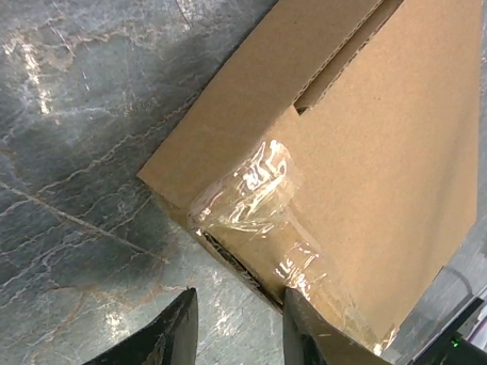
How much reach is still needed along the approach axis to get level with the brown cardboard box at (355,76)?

1.3 inches.

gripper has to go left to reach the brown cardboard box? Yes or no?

No.

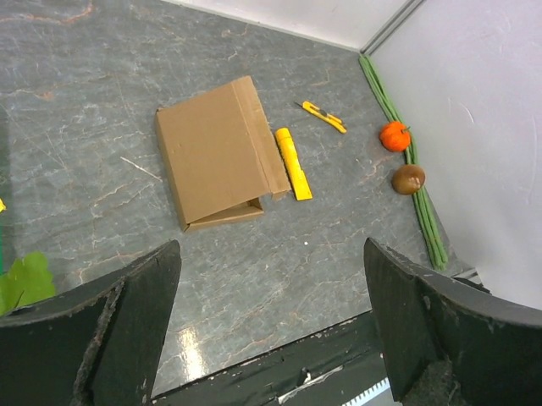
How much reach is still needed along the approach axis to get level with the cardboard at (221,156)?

11.4 inches.

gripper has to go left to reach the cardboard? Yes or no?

Yes.

